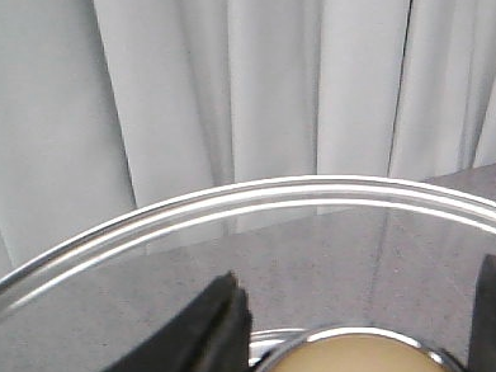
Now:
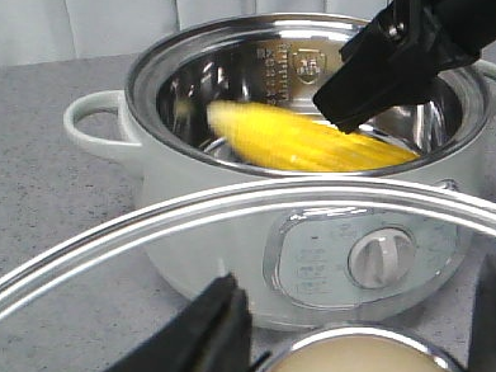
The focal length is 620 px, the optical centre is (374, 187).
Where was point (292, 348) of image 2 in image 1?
moved
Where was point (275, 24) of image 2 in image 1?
hidden
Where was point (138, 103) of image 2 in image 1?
out of view
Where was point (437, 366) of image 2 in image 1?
moved
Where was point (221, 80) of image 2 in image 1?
out of view
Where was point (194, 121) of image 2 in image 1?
out of view
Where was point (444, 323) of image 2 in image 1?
out of view
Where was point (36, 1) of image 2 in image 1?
out of view
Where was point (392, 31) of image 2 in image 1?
out of view
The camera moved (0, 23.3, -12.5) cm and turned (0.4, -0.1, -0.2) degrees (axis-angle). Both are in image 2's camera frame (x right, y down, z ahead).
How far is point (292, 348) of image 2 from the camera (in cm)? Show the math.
In image 1: it moved, so can't triangulate
Depth by eye ≈ 10.3 cm
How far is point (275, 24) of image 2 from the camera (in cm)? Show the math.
In image 1: hidden, so can't triangulate
Depth by eye ≈ 49.6 cm
